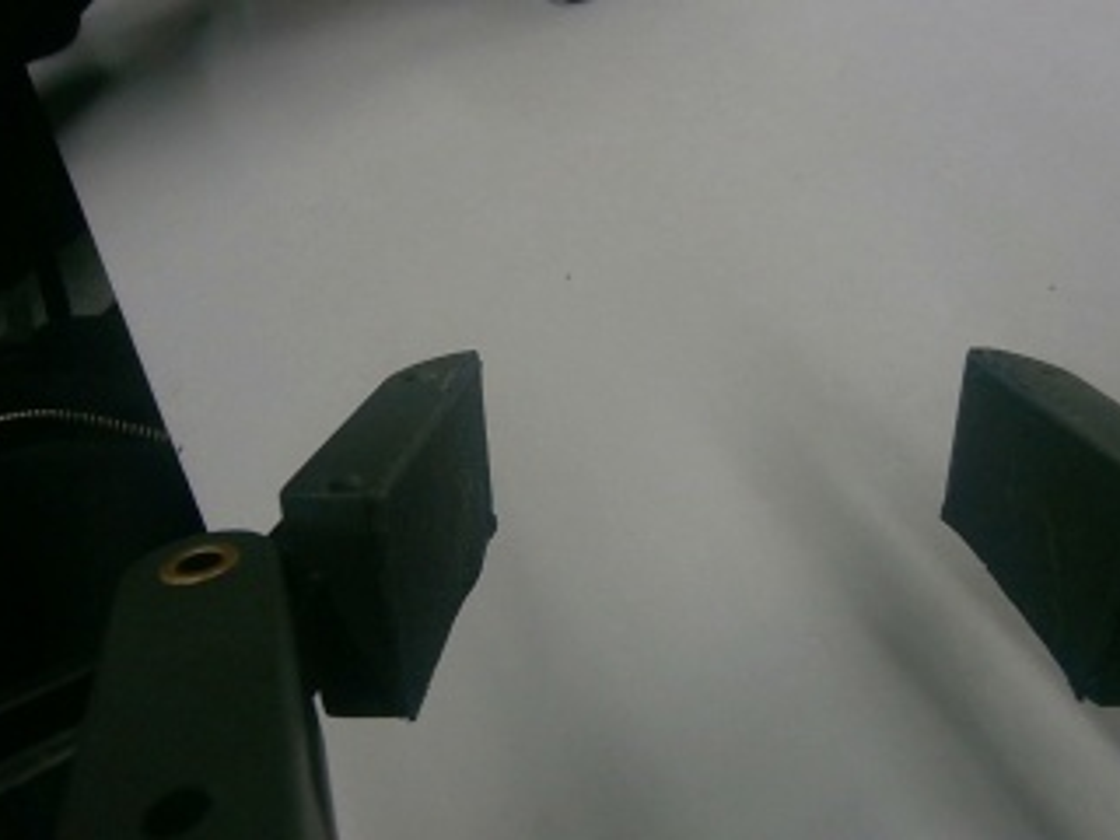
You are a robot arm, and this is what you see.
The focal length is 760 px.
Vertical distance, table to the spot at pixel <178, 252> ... 0.0 in
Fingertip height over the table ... 1.8 in
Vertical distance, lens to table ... 5.9 in
